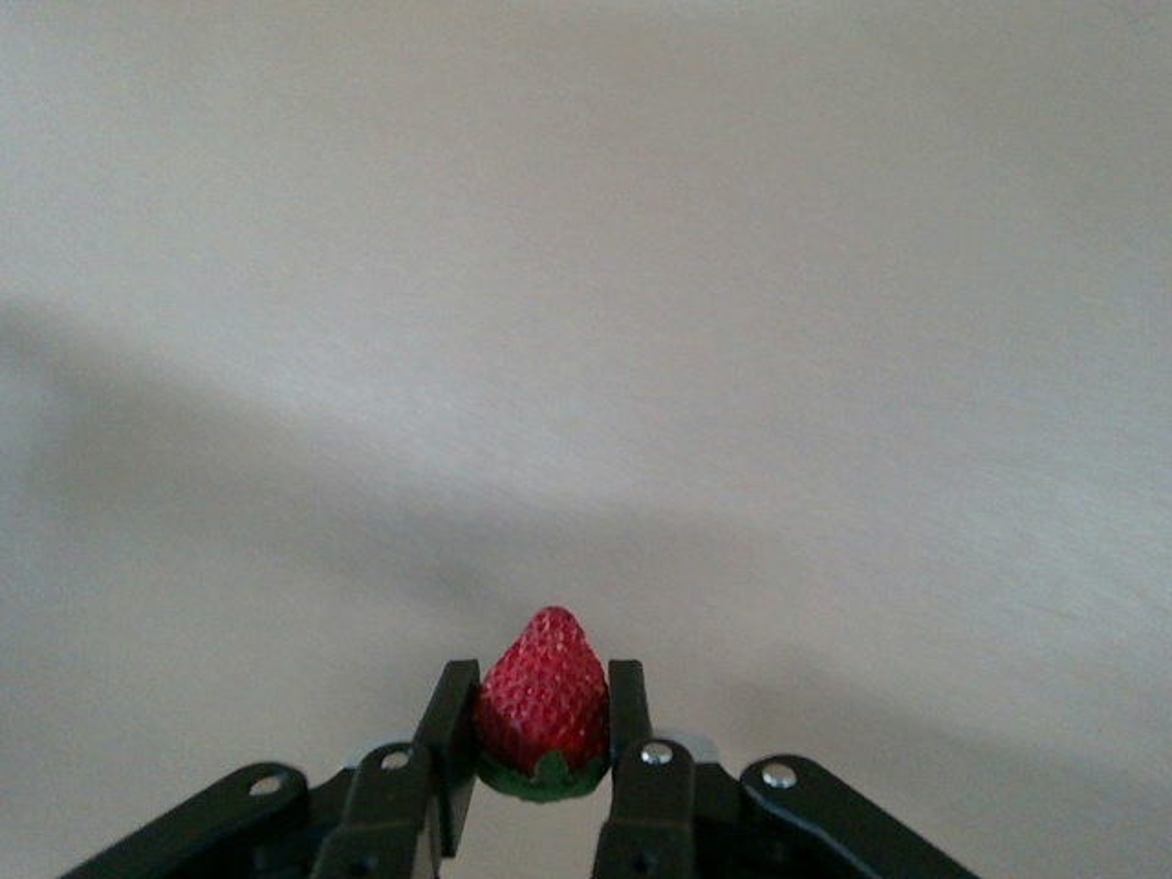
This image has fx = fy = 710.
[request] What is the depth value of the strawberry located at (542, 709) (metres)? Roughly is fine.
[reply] Maybe 0.13 metres.
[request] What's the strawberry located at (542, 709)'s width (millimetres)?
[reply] 26 millimetres or so.
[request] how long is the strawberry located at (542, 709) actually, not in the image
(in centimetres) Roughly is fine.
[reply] Estimated 4 centimetres.
